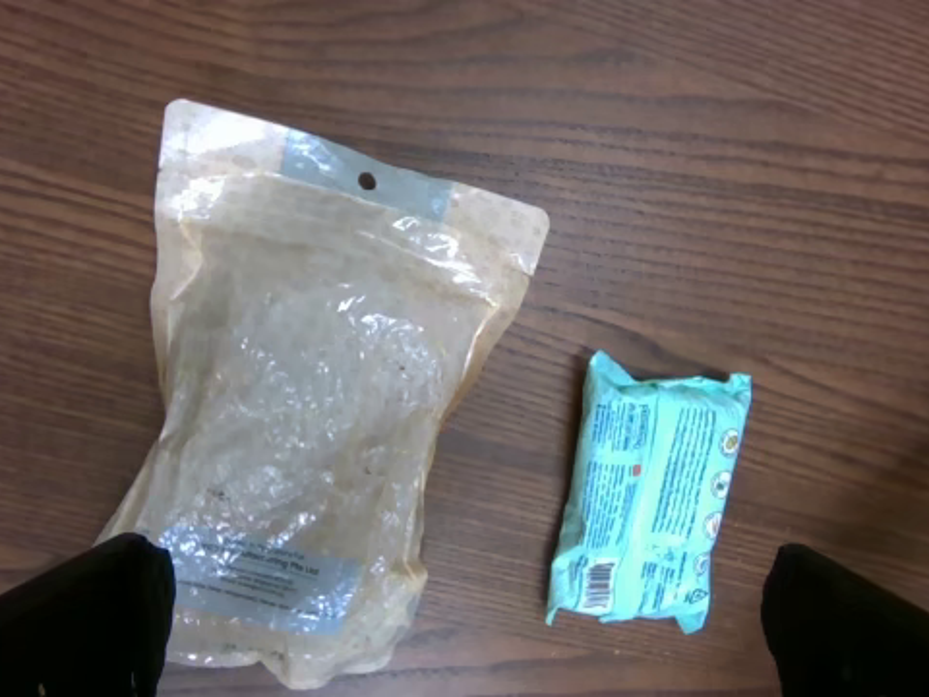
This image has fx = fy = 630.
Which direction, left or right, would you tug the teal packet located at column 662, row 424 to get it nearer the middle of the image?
Left.
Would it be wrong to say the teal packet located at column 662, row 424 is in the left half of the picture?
Yes.
